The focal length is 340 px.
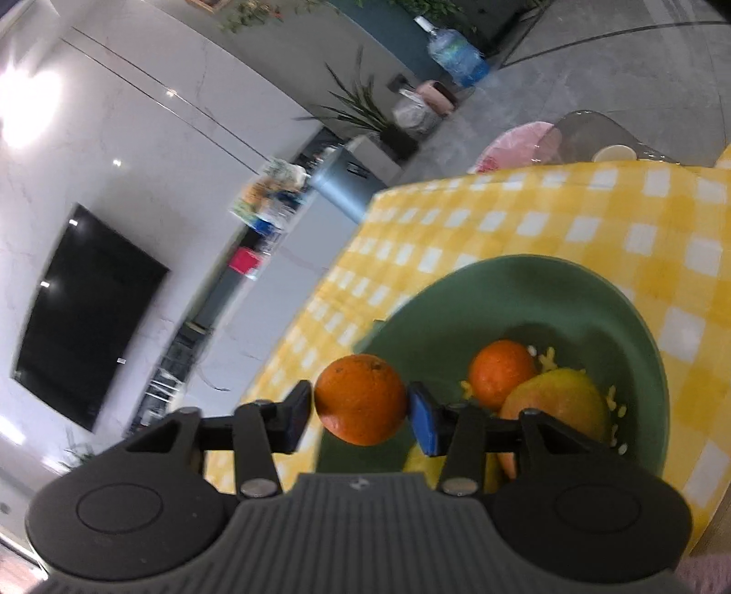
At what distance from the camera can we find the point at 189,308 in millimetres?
1811

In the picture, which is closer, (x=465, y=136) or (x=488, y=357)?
(x=488, y=357)

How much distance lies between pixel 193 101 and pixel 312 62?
76.5 cm

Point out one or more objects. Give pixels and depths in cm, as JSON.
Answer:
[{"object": "pink stool", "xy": [521, 144], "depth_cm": 71.2}, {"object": "yellowish-orange fruit", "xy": [558, 402], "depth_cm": 13.2}]

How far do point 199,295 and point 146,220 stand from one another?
1.787 feet

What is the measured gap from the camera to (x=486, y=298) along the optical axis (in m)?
0.20

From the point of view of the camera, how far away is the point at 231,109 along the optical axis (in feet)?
5.36

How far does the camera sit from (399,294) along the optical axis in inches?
15.45

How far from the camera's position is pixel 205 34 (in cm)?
143.3

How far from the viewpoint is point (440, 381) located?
9.44 inches

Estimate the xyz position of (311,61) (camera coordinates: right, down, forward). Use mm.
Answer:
(-301, -1527, 1728)

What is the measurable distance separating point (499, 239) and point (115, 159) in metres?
2.03

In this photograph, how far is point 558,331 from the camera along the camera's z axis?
7.15 inches

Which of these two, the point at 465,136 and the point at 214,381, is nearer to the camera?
the point at 465,136

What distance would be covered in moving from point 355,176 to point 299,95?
0.81 metres

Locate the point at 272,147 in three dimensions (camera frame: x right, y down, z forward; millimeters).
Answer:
(-504, -917, 1785)

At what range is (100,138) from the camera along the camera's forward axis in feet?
4.44

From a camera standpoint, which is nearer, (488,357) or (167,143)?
(488,357)
